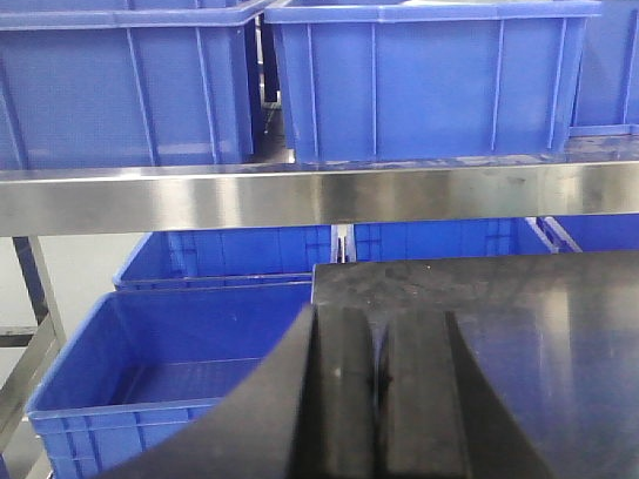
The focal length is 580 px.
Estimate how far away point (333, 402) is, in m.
0.089
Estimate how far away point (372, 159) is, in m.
0.659
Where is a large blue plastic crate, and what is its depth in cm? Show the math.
Location: (121, 87)
Edge pixels: (134, 11), (139, 165)
Size in pixels = sqrt((139 - 134)^2 + (165 - 11)^2) = 154 px
Real size ≈ 16.0 cm
Depth = focal length * real size / size in pixels = 580 * 16.0 / 154 = 60.3 cm
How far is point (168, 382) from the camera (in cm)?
116.1
